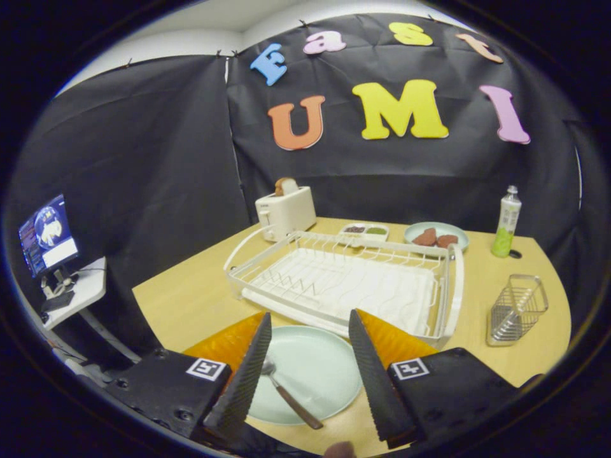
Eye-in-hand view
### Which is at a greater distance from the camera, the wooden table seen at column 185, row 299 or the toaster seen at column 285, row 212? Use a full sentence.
Of the pair the wooden table seen at column 185, row 299 and the toaster seen at column 285, row 212, the one farther out is the toaster.

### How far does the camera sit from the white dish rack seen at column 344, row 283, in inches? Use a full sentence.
Relative to the camera, the white dish rack seen at column 344, row 283 sits at a depth of 15.8 inches.

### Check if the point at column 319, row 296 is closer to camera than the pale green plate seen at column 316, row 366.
no

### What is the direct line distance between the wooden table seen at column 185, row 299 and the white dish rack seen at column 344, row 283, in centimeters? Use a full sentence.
Going straight from the wooden table seen at column 185, row 299 to the white dish rack seen at column 344, row 283 covers 36.4 centimeters.

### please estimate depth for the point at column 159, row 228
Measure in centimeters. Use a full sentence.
The camera sees the point at column 159, row 228 at a depth of 71.9 centimeters.

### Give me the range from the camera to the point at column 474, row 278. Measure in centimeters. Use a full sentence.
In this image, the depth of the point at column 474, row 278 is roughly 33.8 centimeters.

